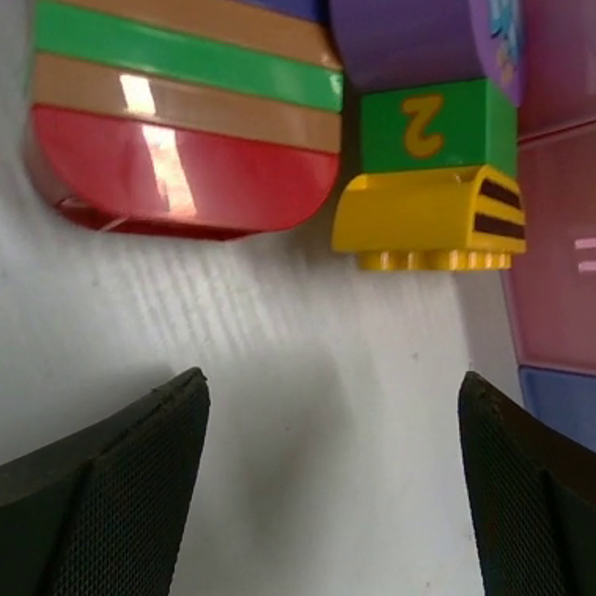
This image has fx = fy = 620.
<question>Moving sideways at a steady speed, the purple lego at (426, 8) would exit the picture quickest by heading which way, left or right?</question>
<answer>Right</answer>
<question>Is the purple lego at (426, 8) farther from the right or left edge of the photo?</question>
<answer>Left</answer>
